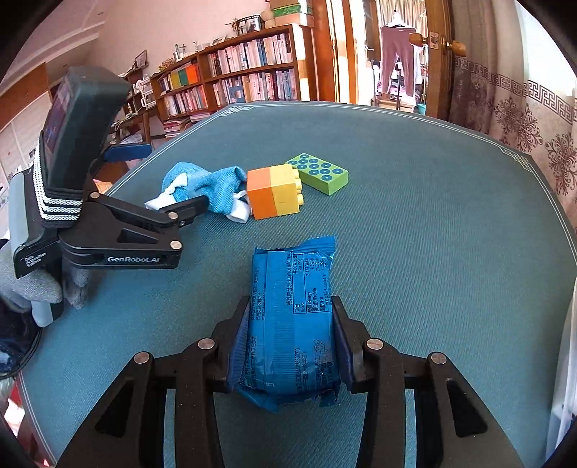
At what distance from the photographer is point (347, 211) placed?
0.584 feet

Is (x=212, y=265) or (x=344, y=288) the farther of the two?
(x=212, y=265)

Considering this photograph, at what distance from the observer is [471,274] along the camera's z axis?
121 mm

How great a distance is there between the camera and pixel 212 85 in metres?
1.32

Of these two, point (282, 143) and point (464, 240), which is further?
point (282, 143)

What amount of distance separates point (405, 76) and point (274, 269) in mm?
2792

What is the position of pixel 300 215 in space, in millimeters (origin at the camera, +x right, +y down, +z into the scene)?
(10, -24, 183)

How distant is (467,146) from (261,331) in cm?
38.5

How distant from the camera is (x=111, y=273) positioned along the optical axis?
17.0cm

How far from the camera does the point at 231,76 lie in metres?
1.22

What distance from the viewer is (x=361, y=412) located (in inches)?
3.33

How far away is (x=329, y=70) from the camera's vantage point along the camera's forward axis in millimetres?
1066

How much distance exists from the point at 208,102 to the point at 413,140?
5.510 ft

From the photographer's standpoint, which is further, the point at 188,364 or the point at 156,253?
the point at 156,253

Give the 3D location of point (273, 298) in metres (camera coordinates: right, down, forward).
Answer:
(-0.007, 0.028, 0.109)

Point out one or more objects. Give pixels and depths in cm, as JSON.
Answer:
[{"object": "green studded brick", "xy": [318, 172], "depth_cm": 19.5}, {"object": "orange-and-yellow block", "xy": [274, 193], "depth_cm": 17.0}, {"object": "teal cloth", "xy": [414, 223], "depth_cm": 16.0}, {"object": "blue snack packet", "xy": [291, 317], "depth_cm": 10.2}]

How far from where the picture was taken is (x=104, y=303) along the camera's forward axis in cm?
14.7

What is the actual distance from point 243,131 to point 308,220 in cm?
25.5
